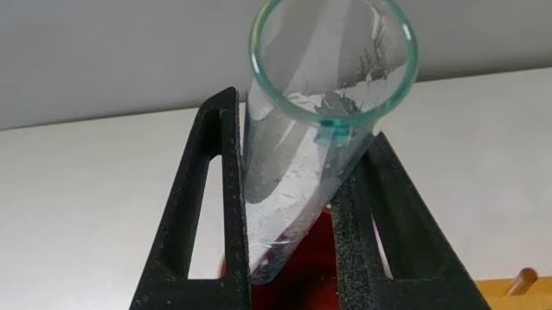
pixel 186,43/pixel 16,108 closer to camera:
pixel 186,43
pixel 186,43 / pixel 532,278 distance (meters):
0.258
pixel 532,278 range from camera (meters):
0.278
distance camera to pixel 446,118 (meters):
0.411
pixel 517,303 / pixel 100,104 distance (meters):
0.333
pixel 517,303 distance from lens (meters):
0.261
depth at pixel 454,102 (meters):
0.417
